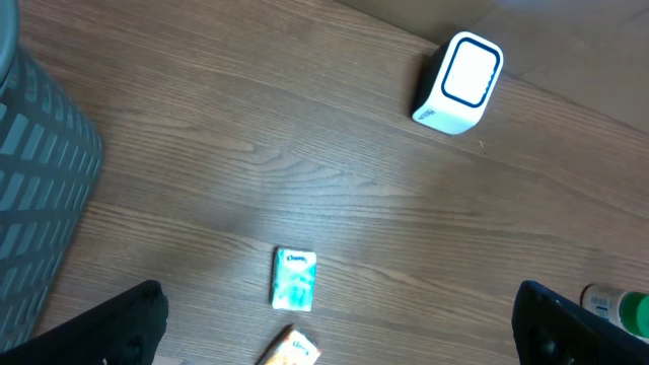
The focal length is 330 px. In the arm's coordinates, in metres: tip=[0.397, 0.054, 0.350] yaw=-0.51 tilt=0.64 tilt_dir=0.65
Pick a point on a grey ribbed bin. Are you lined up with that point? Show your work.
Grey ribbed bin: pixel (41, 183)
Spot straight below the gripper: (248, 239)
Gap right in the image ≈ -0.167 m
Gap up in the image ≈ 0.051 m
Image right, in the arm's axes = (cos(yaw), sin(yaw)) = (cos(-0.51), sin(-0.51)) = (0.873, -0.488)
Image up, in the arm's axes = (-sin(yaw), cos(yaw)) = (0.488, 0.873)
Move = gap right × image right + gap up × image up = -0.167 × (0.873, -0.488) + 0.051 × (0.488, 0.873) = (-0.121, 0.126) m
Target = tip + move = (0.397, 0.054) + (-0.121, 0.126) = (0.276, 0.180) m
Length of the move = √((-0.121)² + 0.126²) = 0.175 m
Lined up (within 0.02 m)? 0.175 ≥ 0.02, so no
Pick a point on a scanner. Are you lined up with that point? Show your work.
Scanner: pixel (461, 83)
Spot straight below the gripper: (248, 239)
Gap right in the image ≈ 0.279 m
Gap up in the image ≈ 0.219 m
Image right, in the arm's axes = (cos(yaw), sin(yaw)) = (cos(-0.51), sin(-0.51)) = (0.873, -0.488)
Image up, in the arm's axes = (-sin(yaw), cos(yaw)) = (0.488, 0.873)
Move = gap right × image right + gap up × image up = 0.279 × (0.873, -0.488) + 0.219 × (0.488, 0.873) = (0.350, 0.055) m
Target = tip + move = (0.397, 0.054) + (0.350, 0.055) = (0.747, 0.109) m
Length of the move = √(0.350² + 0.055²) = 0.354 m
Lined up (within 0.02 m)? 0.354 ≥ 0.02, so no
